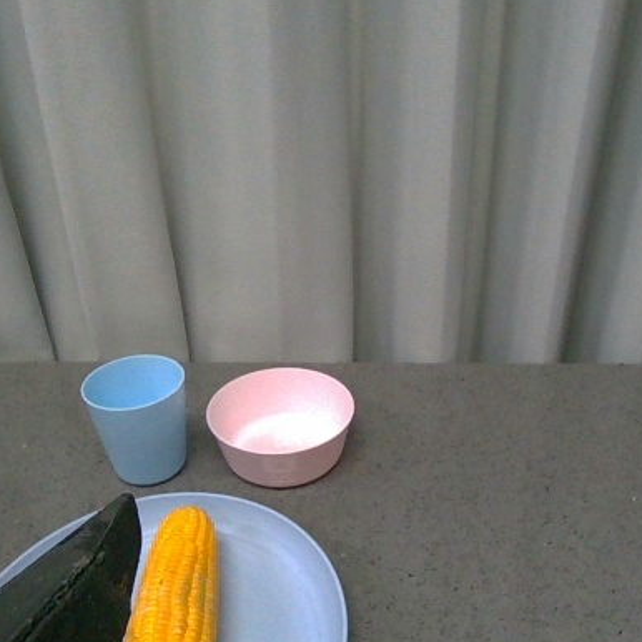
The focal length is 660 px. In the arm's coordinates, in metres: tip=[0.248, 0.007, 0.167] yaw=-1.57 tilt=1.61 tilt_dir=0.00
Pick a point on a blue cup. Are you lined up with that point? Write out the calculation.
Blue cup: pixel (132, 438)
Where the gripper would land if lowered straight down: below the picture
Error right in the picture ≈ -0.173 m
Error up in the picture ≈ 0.332 m
Picture right, in the arm's axes = (cos(yaw), sin(yaw)) = (cos(-1.57), sin(-1.57)) = (0.001, -1.000)
Picture up, in the arm's axes = (-sin(yaw), cos(yaw)) = (1.000, 0.001)
Move = error right × picture right + error up × picture up = -0.173 × (0.001, -1.000) + 0.332 × (1.000, 0.001) = (0.332, 0.173) m
Goal = tip + move = (0.248, 0.007) + (0.332, 0.173) = (0.580, 0.180) m
Length of the move = √(0.332² + 0.173²) = 0.374 m
Lined up (within 0.02 m)? 0.374 ≥ 0.02, so no
